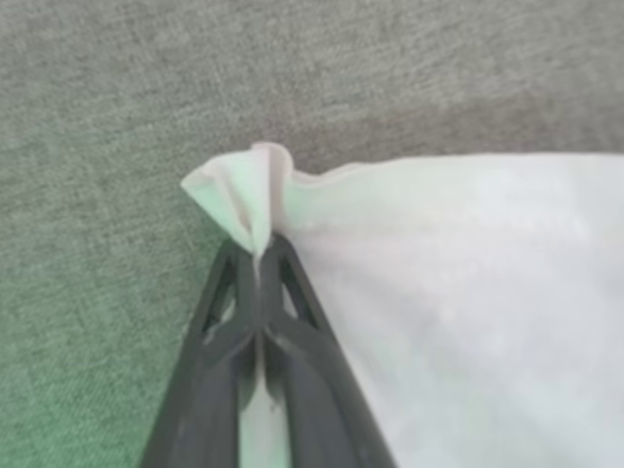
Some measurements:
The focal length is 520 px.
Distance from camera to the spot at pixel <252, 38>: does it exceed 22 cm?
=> No
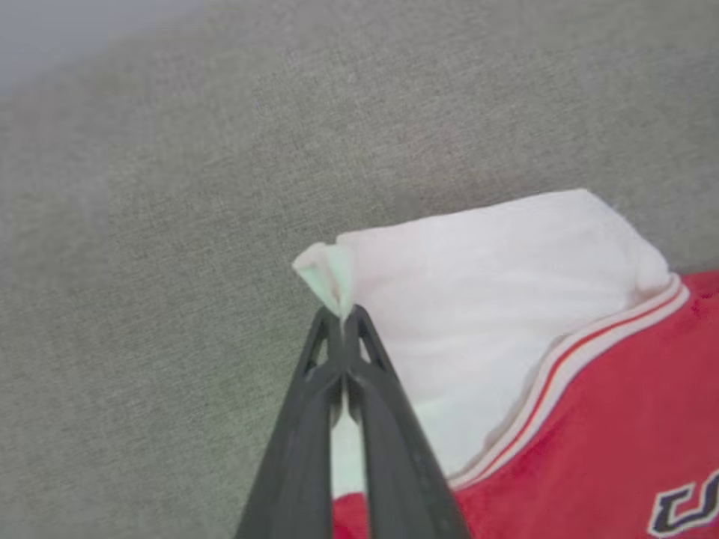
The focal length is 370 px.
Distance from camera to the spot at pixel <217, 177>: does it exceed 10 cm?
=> Yes
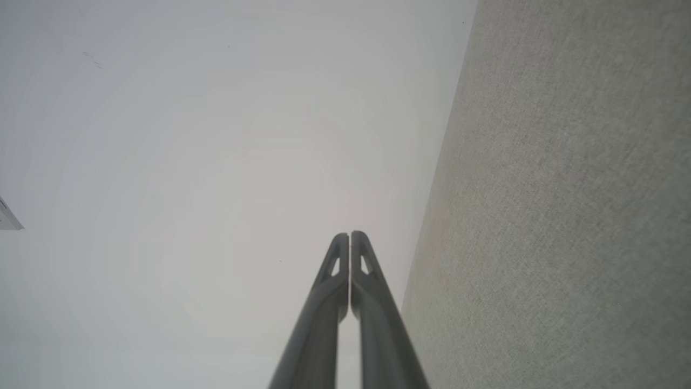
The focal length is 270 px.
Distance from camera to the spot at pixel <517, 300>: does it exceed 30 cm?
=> No
